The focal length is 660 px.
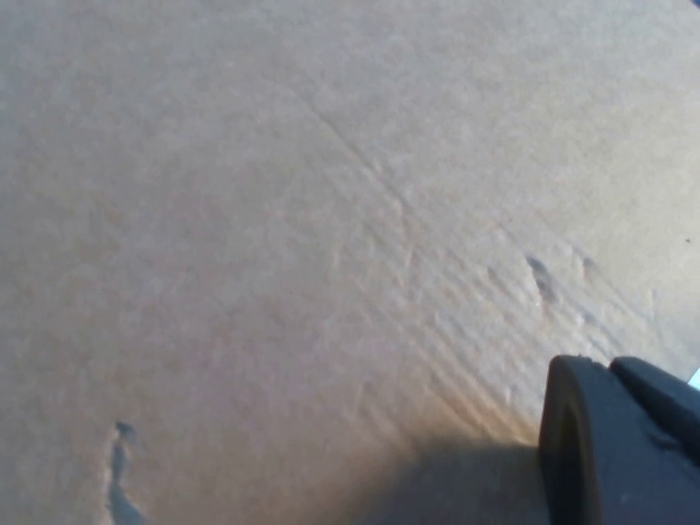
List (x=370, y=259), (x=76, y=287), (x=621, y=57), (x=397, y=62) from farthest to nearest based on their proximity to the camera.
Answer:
1. (x=621, y=57)
2. (x=397, y=62)
3. (x=370, y=259)
4. (x=76, y=287)

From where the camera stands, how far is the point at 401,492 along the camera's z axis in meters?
0.103

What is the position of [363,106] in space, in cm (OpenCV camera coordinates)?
(0.3, -3.5, 14.2)

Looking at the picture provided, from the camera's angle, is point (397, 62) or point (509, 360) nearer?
point (509, 360)

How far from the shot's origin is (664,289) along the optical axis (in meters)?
0.146

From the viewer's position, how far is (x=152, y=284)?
10.6 cm

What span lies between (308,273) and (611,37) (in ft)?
0.418

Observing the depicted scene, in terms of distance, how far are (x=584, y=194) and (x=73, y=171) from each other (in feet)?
0.353

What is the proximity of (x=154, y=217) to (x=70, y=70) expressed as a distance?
34 millimetres

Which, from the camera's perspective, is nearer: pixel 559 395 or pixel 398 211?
pixel 559 395

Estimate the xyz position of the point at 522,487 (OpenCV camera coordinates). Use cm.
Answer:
(2.8, 3.6, 11.1)

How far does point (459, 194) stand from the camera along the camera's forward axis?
0.458 ft

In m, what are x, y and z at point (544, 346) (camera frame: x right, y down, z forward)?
(0.037, 0.015, 0.128)

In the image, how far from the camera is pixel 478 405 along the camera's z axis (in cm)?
11.6

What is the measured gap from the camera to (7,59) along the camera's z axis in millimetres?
119

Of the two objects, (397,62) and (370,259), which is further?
(397,62)

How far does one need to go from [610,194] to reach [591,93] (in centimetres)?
3.3

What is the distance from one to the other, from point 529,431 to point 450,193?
51 millimetres

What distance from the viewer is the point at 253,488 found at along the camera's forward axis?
9.6 centimetres

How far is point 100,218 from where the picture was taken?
0.357 feet

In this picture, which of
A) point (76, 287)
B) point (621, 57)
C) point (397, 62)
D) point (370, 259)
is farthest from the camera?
point (621, 57)

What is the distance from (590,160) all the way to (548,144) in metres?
0.011

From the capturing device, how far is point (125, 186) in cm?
11.3
